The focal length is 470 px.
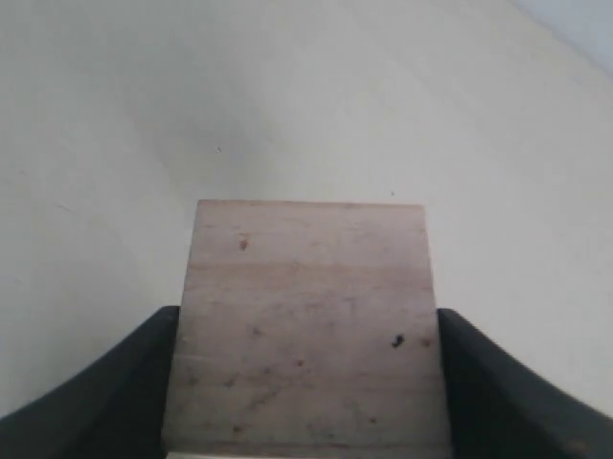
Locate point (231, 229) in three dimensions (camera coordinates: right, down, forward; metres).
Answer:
(-0.019, 0.005, 0.122)

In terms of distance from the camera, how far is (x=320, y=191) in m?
0.29

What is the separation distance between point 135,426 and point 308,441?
3.2 cm

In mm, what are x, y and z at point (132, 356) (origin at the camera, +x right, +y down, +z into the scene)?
(-34, 28, 93)

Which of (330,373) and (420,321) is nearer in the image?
(330,373)

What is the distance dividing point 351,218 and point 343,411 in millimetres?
59

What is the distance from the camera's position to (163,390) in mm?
101

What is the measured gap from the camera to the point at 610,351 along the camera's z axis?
0.784 feet

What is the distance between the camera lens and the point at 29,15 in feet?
1.31

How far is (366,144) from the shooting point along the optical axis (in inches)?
12.18

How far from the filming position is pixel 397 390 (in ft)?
0.34

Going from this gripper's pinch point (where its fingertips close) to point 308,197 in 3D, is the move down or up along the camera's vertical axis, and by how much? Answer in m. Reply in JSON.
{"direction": "up", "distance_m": 0.042}

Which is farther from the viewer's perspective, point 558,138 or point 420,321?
point 558,138

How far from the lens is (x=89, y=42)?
0.38 metres

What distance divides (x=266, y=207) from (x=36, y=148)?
0.27 metres

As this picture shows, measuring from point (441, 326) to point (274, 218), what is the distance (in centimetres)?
4.9

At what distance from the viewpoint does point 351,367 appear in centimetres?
8.7

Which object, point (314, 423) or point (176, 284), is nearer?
point (314, 423)

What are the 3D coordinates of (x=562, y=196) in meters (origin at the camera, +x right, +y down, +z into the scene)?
(0.153, -0.009, 0.283)

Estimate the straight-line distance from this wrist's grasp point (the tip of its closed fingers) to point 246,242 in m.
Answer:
0.03

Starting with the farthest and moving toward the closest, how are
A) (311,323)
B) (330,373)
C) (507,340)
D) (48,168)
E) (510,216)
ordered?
(48,168)
(510,216)
(507,340)
(311,323)
(330,373)

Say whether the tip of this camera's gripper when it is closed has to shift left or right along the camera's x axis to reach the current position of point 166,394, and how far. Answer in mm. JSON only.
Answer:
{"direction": "left", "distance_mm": 32}

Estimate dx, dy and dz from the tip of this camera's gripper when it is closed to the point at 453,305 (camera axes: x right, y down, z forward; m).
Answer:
(0.078, 0.017, 0.135)

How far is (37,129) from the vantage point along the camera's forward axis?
335 millimetres

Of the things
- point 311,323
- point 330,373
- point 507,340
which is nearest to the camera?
point 330,373

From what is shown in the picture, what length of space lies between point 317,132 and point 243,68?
0.272 feet

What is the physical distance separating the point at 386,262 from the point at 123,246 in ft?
0.69
